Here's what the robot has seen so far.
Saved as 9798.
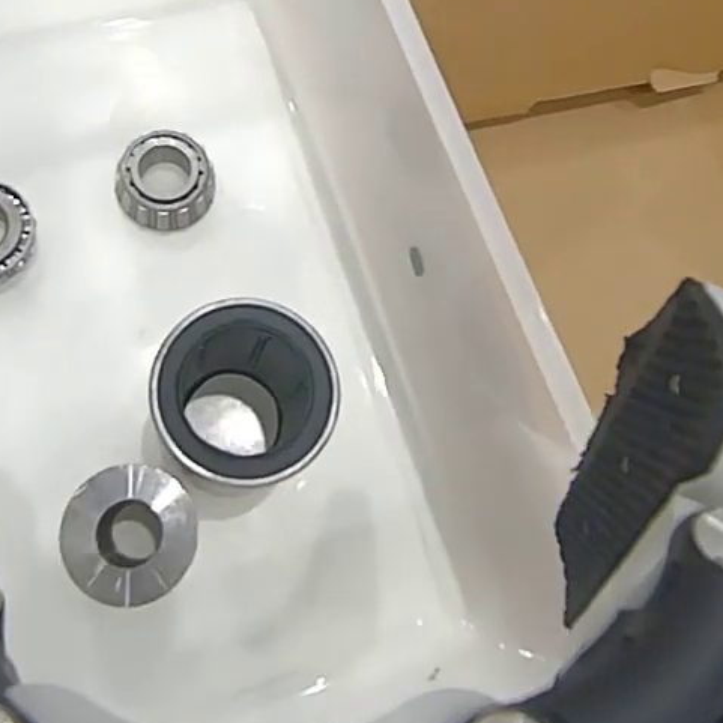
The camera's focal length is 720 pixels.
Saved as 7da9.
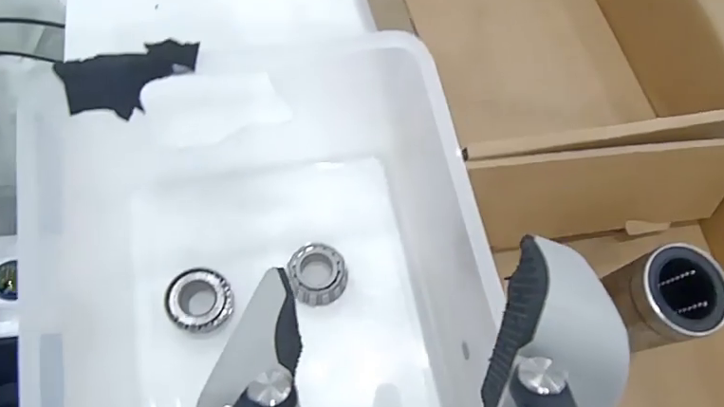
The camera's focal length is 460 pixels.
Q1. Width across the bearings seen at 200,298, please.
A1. 3.7 cm

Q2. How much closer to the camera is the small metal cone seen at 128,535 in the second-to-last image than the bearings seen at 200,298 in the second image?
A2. 7.2 cm

